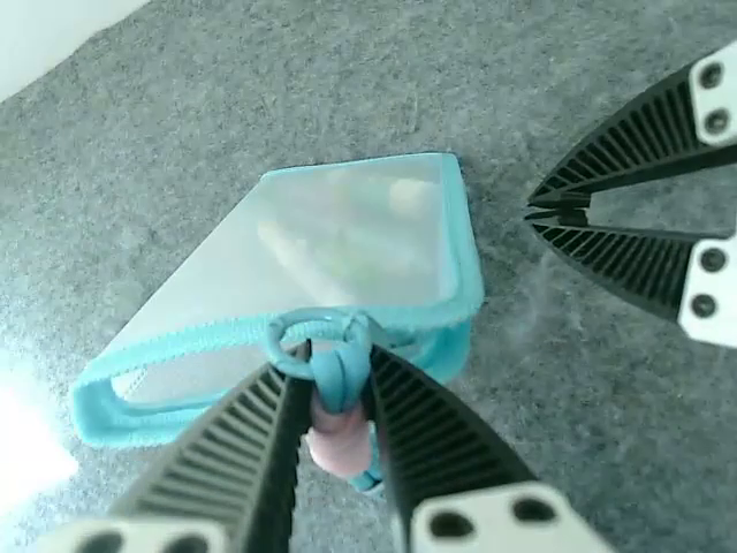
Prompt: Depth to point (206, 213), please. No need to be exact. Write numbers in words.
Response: Thirty-four centimetres.

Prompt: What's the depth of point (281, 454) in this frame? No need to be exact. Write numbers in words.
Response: Nine centimetres.

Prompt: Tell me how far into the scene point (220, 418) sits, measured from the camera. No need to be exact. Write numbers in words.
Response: Ten centimetres.

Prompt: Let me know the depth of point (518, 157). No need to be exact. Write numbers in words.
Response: Twenty-nine centimetres.

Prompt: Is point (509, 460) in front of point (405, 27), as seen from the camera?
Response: Yep.

